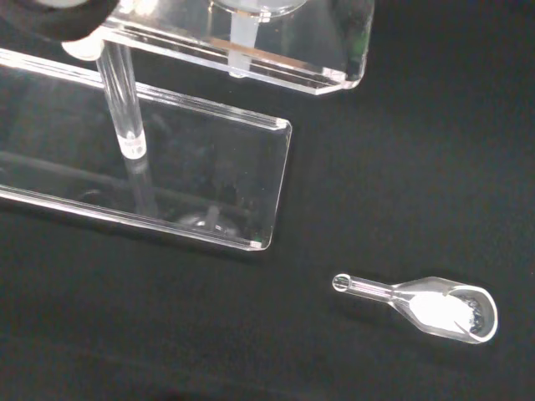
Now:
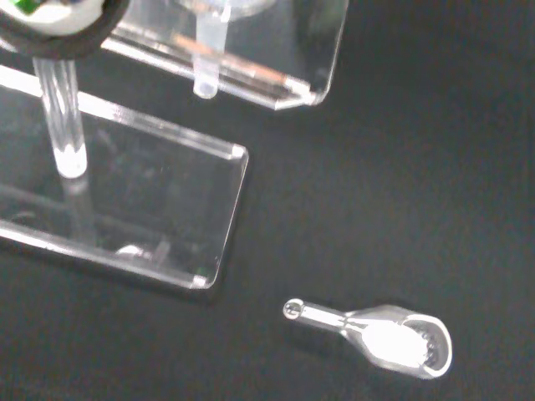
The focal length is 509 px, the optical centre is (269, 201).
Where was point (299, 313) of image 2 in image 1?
[347, 287]
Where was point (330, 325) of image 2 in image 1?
[378, 296]
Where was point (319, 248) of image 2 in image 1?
[365, 224]
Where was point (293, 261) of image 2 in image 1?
[340, 238]
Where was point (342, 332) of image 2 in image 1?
[389, 302]
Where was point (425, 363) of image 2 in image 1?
[472, 330]
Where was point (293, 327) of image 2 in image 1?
[342, 299]
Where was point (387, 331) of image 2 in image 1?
[432, 301]
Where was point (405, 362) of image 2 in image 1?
[452, 328]
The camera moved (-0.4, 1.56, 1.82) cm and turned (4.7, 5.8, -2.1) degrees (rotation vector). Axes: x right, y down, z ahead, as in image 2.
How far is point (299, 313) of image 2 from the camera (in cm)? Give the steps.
Match in image 1: (347, 287)
Lens distortion: small
Corrected for the turn = (347, 287) rotated by (-4.7, -5.8, 2.1) degrees = (292, 331)
Disparity in y = 331 - 313 = 18 px
Pixels from centre = 331 - 201 = 130 px
Depth = (focal length * move down - pixels from centre * move ahead) / disparity = (509 * 1.56 - 130 * 1.82) / 18 = (794.04 - 236.6) / 18 = 557.44 / 18 = 31.0 cm
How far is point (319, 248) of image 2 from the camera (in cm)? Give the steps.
Match in image 1: (365, 224)
Lens distortion: small
Corrected for the turn = (365, 224) rotated by (-4.7, -5.8, 2.1) degrees = (311, 268)
Disparity in y = 268 - 248 = 20 px
Pixels from centre = 268 - 201 = 67 px
Depth = (focal length * move down - pixels from centre * move ahead) / disparity = (509 * 1.56 - 67 * 1.82) / 20 = (794.04 - 121.94) / 20 = 672.1 / 20 = 33.6 cm
